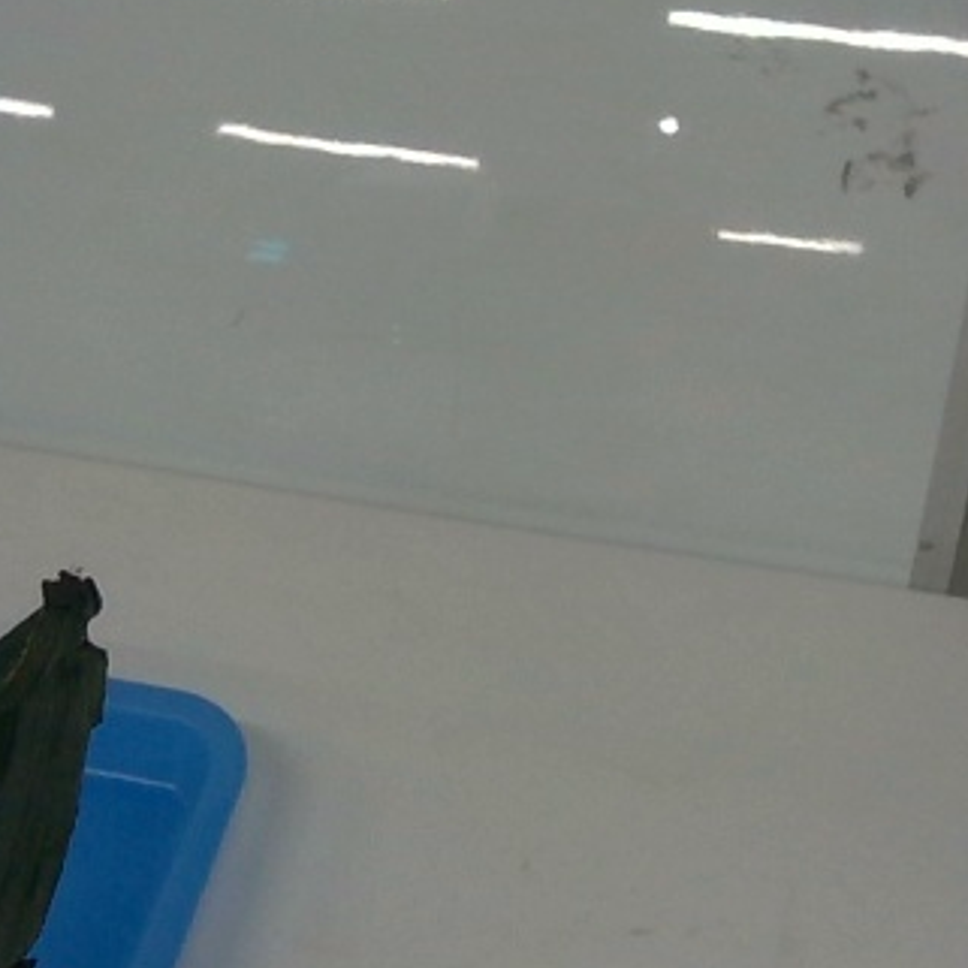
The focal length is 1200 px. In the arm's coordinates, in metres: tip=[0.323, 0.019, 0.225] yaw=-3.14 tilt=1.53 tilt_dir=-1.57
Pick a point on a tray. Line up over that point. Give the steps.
Tray: at (185, 761)
Going straight down, the gripper lands: below the picture
Offset right in the picture ≈ -0.107 m
Offset up in the picture ≈ 0.228 m
Picture right, in the arm's axes = (cos(yaw), sin(yaw)) = (cos(-3.14), sin(-3.14)) = (-1.000, -0.002)
Picture up, in the arm's axes = (-sin(yaw), cos(yaw)) = (0.002, -1.000)
Move = offset right × picture right + offset up × picture up = -0.107 × (-1.000, -0.002) + 0.228 × (0.002, -1.000) = (0.107, -0.228) m
Target = tip + move = (0.323, 0.019) + (0.107, -0.228) = (0.430, -0.209) m
Length of the move = √(0.107² + (-0.228)²) = 0.252 m
Already lined up (within 0.02 m)? 0.252 ≥ 0.02, so no
